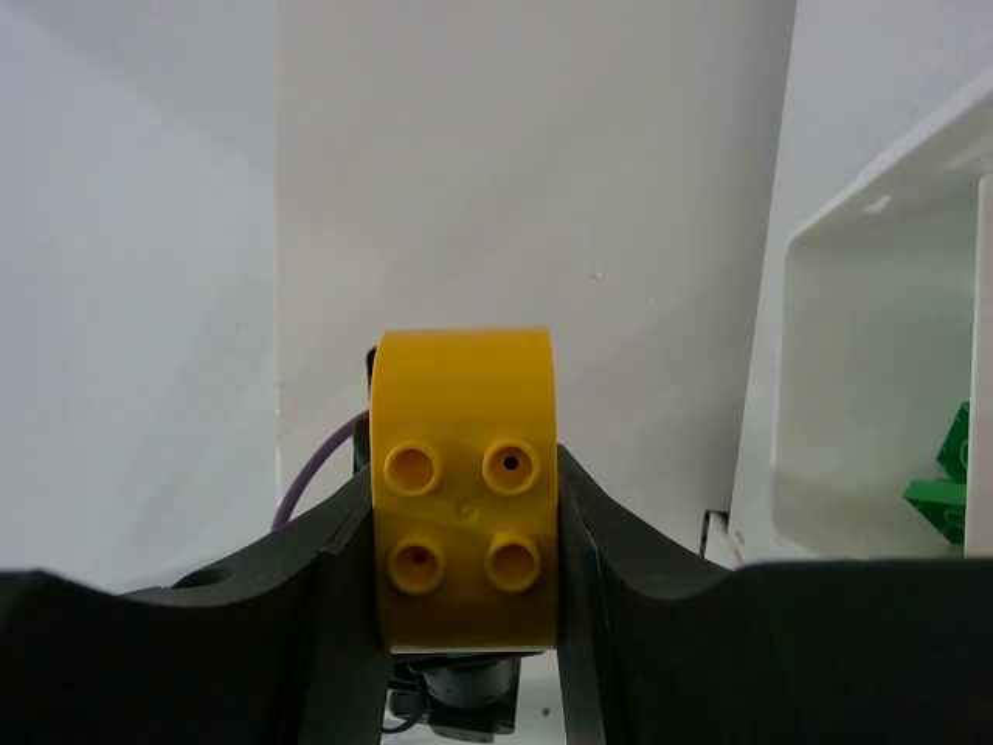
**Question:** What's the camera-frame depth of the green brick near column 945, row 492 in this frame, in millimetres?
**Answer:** 247 mm.

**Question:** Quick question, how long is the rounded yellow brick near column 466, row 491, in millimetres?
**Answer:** 54 mm.

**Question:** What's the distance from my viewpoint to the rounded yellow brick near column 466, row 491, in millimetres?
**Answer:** 98 mm.

